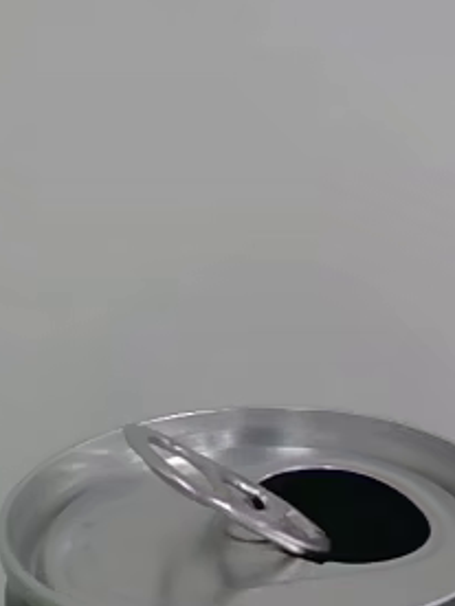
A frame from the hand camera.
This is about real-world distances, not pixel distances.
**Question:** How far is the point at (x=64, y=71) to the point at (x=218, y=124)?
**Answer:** 0.05 m.

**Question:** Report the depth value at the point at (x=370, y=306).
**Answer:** 0.32 m.

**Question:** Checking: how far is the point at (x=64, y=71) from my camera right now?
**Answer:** 0.24 m.

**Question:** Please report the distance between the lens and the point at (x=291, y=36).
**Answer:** 0.27 m.

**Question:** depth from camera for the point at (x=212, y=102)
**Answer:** 0.27 m.

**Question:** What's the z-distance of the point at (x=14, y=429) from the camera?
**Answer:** 0.26 m.

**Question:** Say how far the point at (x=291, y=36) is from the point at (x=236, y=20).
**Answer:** 0.02 m.

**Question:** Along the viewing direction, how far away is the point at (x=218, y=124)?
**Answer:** 0.27 m.

